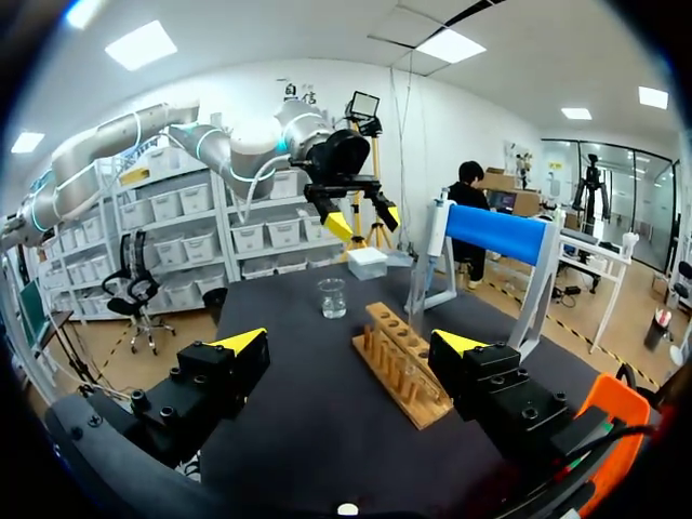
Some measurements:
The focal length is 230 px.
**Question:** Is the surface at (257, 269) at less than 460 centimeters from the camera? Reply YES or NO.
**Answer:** YES

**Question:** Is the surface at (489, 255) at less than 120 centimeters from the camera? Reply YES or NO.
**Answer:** NO

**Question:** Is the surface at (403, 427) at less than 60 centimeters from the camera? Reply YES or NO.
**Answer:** YES

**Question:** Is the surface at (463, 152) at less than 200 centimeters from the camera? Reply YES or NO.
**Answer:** NO

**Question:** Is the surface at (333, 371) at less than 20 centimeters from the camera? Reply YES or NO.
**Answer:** NO

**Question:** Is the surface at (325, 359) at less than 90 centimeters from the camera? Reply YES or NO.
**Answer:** YES

